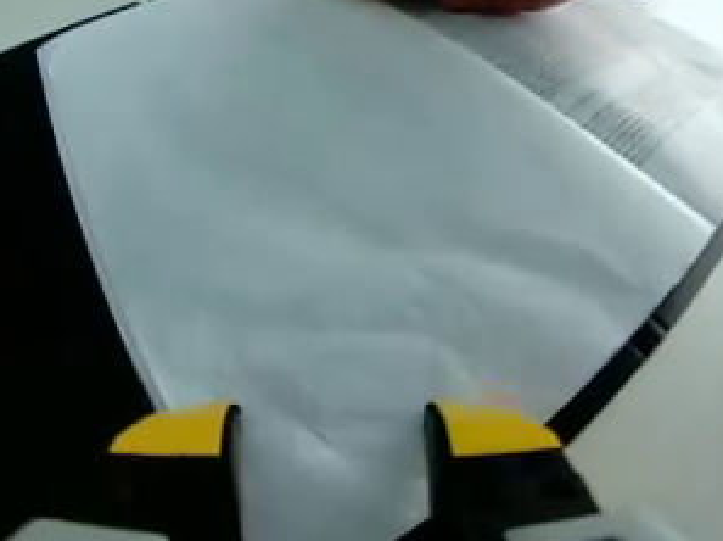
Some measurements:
Input: In this picture, how far from the camera is the point at (373,391) (cm)? Format: JSON
Output: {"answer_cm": 14}
Input: Can you tell me whether the point at (198,118) or the point at (281,491) is closer to the camera? Format: JSON
Output: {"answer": "point at (281,491)"}
Input: So how far away from us is the point at (249,42) in this picture (cm)? Format: JSON
Output: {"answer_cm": 23}
Input: The point at (54,135) farther than the point at (334,430) by (cm)? Format: JSON
Output: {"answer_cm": 6}
Input: I need to know: is the point at (376,327) over 7 centimeters from the camera? Format: JSON
Output: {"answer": true}
Input: How far is the point at (376,327) from the point at (334,430) (cm)? Format: JSON
Output: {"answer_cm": 3}
